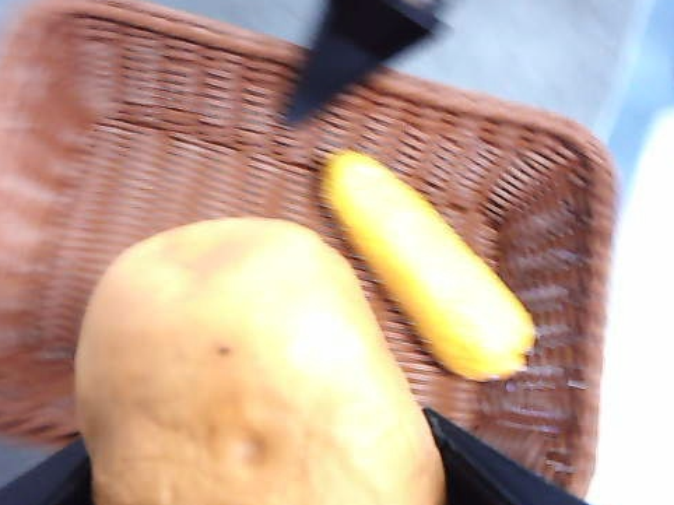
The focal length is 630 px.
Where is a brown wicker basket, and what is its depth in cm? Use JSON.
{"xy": [126, 123], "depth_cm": 36.4}
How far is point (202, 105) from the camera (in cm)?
34.6
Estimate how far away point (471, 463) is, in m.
0.104
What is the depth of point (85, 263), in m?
0.347
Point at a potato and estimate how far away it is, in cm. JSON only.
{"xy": [269, 476], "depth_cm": 8.3}
